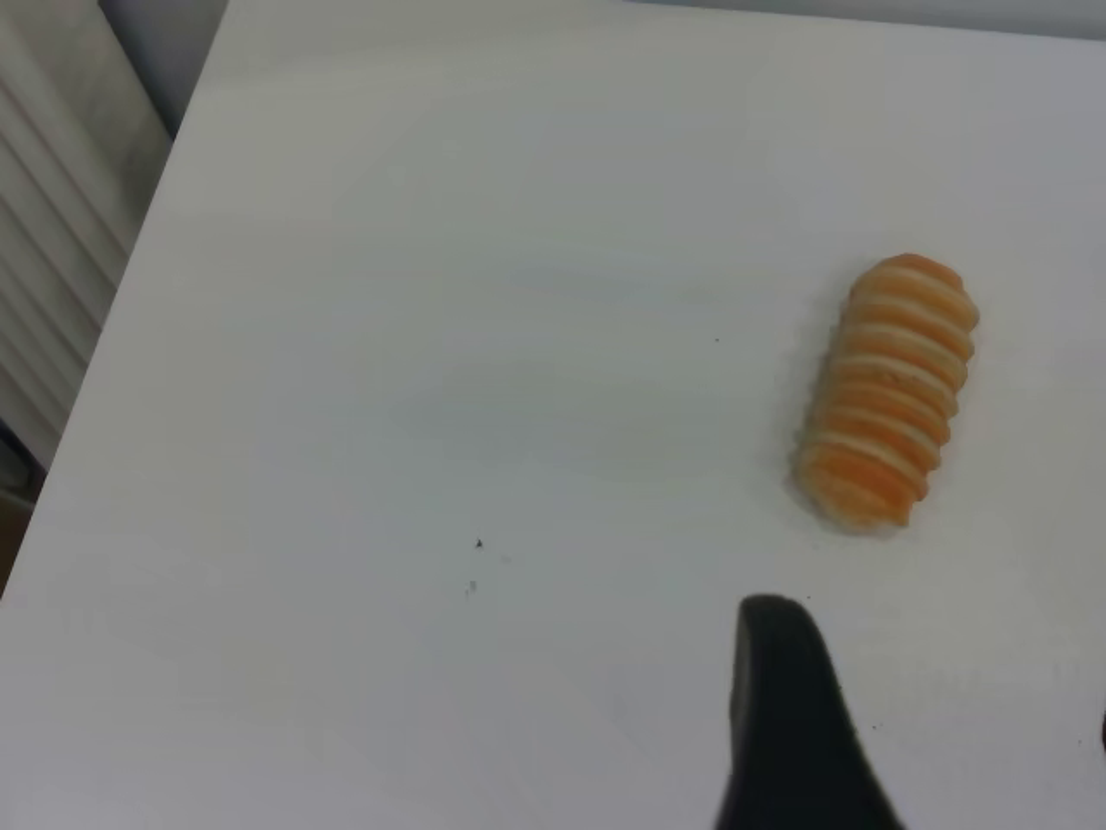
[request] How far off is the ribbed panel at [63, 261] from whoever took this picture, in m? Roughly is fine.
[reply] 0.73 metres.
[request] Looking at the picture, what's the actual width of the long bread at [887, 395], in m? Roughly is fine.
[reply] 0.06 metres.
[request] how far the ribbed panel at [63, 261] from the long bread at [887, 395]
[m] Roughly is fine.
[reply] 0.55 metres.
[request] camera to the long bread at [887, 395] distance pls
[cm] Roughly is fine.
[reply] 48 centimetres.
